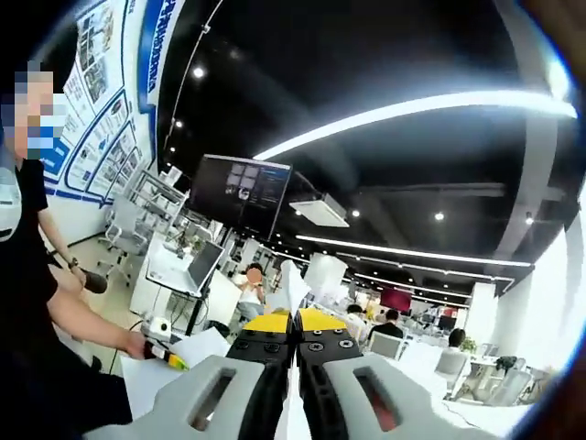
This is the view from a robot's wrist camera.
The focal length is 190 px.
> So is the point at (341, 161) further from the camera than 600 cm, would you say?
Nope
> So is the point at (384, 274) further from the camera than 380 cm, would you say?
Yep
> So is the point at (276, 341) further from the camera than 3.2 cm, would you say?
Yep
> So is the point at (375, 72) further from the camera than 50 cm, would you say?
Yep
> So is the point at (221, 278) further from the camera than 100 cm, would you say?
Yep
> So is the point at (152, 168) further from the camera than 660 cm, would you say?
Nope
